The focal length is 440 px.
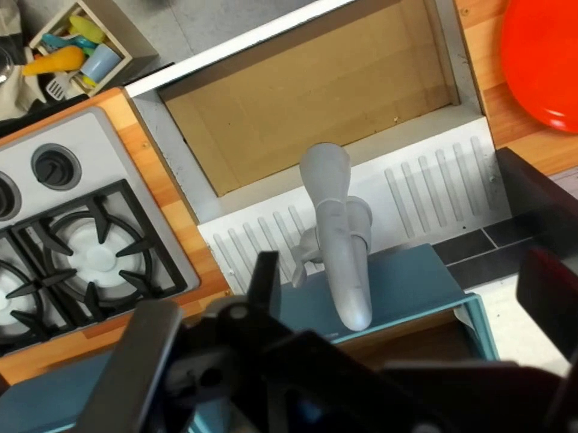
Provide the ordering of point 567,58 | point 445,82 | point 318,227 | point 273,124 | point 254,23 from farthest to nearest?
point 254,23 > point 273,124 > point 445,82 > point 567,58 > point 318,227

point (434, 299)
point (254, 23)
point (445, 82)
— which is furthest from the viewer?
point (254, 23)

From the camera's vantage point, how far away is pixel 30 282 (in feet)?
1.748

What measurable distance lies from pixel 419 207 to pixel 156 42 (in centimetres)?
72.9

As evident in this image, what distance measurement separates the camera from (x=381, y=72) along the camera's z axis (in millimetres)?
500

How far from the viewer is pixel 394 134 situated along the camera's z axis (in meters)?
0.492

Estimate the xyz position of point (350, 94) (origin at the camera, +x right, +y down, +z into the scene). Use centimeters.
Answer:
(7.3, -14.4, 51.6)

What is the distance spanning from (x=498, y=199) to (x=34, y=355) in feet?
1.932

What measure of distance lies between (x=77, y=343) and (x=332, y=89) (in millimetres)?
441

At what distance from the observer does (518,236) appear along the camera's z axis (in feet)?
1.350

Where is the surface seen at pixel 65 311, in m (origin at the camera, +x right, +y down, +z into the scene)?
(-0.264, 0.113, 0.550)

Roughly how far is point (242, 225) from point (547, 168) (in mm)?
321

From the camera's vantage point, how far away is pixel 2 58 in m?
0.903

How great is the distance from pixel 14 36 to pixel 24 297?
1.956 ft

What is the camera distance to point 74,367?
0.518m

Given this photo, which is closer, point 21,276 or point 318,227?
point 318,227

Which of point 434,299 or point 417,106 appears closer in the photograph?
point 434,299

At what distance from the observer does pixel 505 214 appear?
44.4 cm

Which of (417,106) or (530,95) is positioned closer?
(530,95)

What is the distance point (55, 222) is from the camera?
50.5 cm

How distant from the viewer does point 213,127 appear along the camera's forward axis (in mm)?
550

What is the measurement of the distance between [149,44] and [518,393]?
3.242 ft

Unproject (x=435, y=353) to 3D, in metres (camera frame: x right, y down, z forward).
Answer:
(0.123, 0.115, 0.361)
